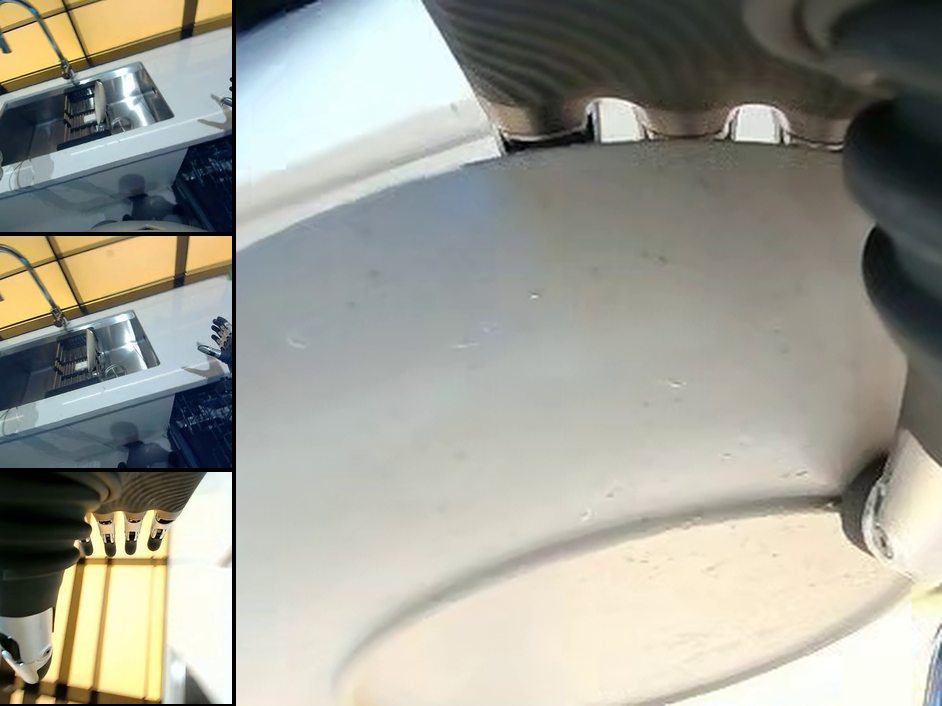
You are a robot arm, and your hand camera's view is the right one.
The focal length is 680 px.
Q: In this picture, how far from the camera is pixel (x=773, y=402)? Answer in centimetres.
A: 10.6 cm.
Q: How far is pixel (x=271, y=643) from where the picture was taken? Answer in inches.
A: 5.0 in.
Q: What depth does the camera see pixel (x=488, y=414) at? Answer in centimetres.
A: 10.7 cm.
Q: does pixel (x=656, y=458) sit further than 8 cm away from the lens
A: Yes.
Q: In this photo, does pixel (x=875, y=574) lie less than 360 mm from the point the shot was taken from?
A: Yes.
